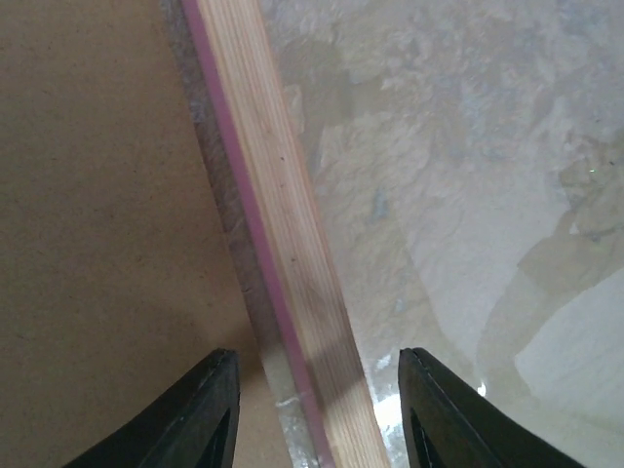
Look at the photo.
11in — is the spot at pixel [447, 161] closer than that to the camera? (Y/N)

Y

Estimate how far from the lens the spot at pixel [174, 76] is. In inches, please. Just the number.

4.1

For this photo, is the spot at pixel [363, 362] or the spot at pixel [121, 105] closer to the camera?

spot at pixel [121, 105]

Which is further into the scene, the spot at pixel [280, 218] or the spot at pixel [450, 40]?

spot at pixel [450, 40]

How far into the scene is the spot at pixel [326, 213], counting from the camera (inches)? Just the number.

4.8

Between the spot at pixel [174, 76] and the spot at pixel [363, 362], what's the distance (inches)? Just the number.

4.1

